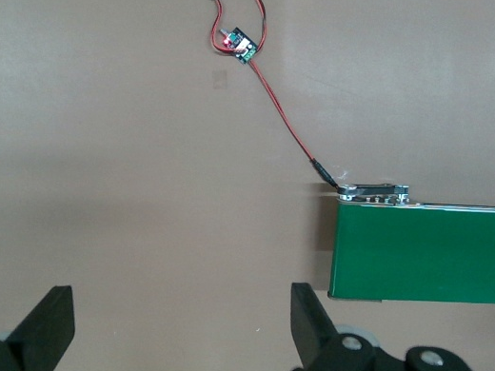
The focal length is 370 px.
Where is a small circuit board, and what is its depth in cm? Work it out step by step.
Position in the image: (235, 40)
Opposite edges: (228, 32), (251, 55)
Size in pixels = sqrt((251 - 228)^2 + (55 - 32)^2) = 33 px
True size ≈ 5.2 cm
Depth = focal length * true size / size in pixels = 370 * 5.2 / 33 = 58.3 cm
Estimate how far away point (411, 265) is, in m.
0.565
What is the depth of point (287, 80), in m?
0.597
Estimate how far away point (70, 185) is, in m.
0.610
